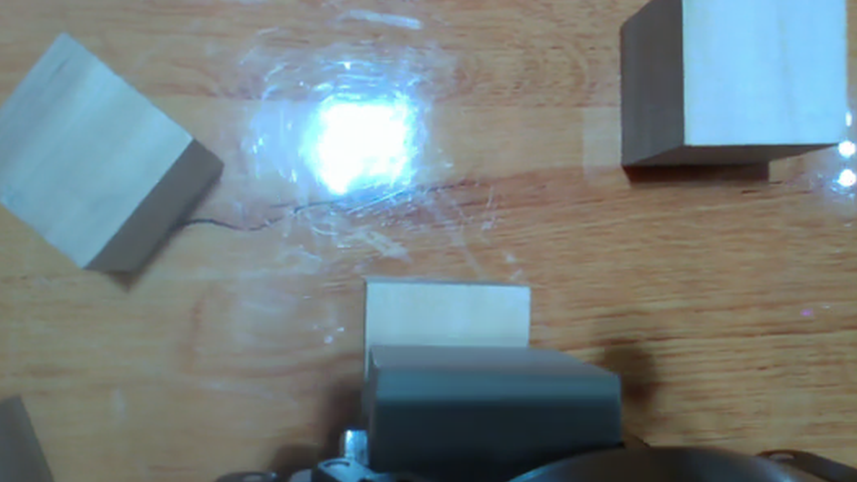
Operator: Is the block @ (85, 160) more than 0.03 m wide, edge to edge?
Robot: Yes
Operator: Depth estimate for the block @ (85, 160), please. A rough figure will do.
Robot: 0.26 m
